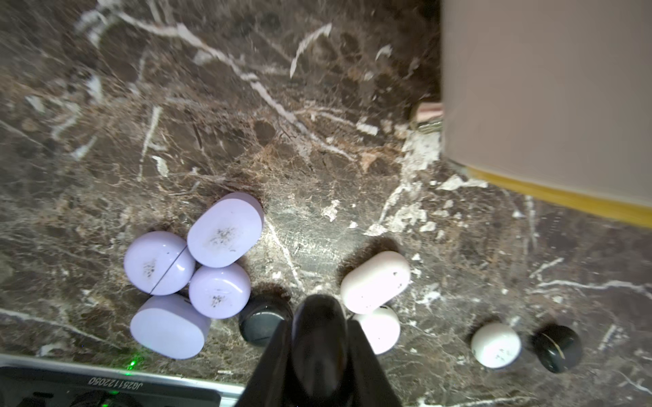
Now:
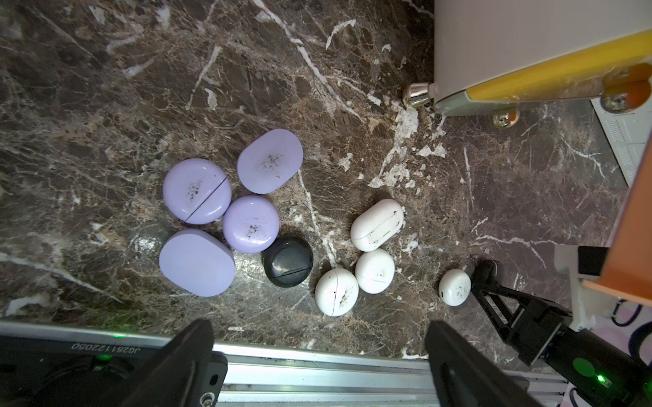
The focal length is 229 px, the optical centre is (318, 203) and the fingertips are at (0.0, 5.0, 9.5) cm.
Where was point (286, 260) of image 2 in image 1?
[257, 327]
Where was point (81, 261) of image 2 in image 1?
[82, 318]
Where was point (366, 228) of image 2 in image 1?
[356, 291]
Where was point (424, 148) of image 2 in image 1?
[451, 179]
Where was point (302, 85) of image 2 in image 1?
[264, 130]
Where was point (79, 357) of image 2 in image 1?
[92, 393]
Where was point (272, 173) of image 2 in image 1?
[225, 248]
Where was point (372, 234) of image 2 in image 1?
[363, 299]
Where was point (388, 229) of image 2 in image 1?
[385, 293]
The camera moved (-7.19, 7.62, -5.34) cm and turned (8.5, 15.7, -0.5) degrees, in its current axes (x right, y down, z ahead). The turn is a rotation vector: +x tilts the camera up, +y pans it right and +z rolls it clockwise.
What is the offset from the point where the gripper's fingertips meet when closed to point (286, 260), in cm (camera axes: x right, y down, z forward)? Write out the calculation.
Same point in image 1: (257, 327)
Lens distortion: small
Without the rotation = (257, 327) rotated by (-8.5, -15.7, 0.5) degrees = (169, 395)
Shift in y = 395 − 260 = 135 px
Pixels from centre = 395 − 203 = 192 px
Depth = (focal length × move down − pixels from centre × move ahead) ÷ shift = (229 × 7.62 − 192 × (-5.34)) ÷ 135 = (1744.98 − (-1025.28)) ÷ 135 = 2770.26 ÷ 135 = 20.5 cm
Right of the camera ≈ -2.9 cm
Down from the camera ≈ 4.9 cm
From the fingertips = (right, down, depth) − fingertips = (-2.9, 4.9, 20.5) − (0.0, 5.0, 9.5) = (-2.9, -0.1, 11.0) cm
Between the fingers? no
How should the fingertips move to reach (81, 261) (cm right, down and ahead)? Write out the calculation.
Same point in image 1: (82, 318)
Lens distortion: small
Without the rotation = (82, 318) rotated by (-8.5, -15.7, 0.5) degrees = (-161, 436)
Shift in x = -161 − 81 = -242 px
Pixels from centre = -161 − 318 = -479 px
Depth = (focal length × move right − pixels from centre × move ahead) ÷ shift = (229 × (-7.19) − (-479) × (-5.34)) ÷ (-242) = (-1646.51 − 2557.86) ÷ (-242) = -4204.37 ÷ (-242) = 17.4 cm
Right of the camera ≈ -18.1 cm
Down from the camera ≈ 4.2 cm
From the fingertips = (right, down, depth) − fingertips = (-18.1, 4.2, 17.4) − (0.0, 5.0, 9.5) = (-18.1, -0.8, 7.9) cm
Between the fingers? no
